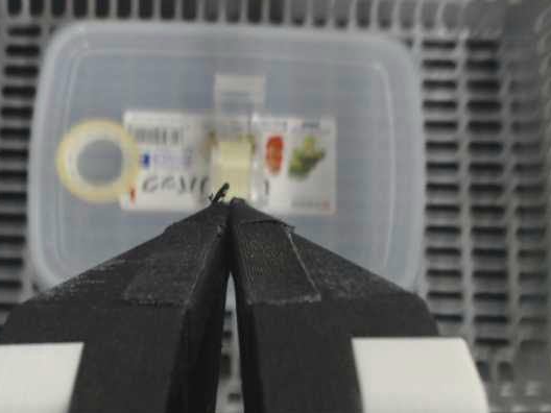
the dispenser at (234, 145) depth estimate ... 0.327 m.
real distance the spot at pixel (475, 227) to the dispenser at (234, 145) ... 0.163 m.
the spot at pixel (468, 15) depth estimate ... 0.424 m.
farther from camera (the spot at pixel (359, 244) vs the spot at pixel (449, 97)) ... The spot at pixel (449, 97).
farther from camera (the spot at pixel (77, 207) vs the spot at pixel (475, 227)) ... The spot at pixel (475, 227).
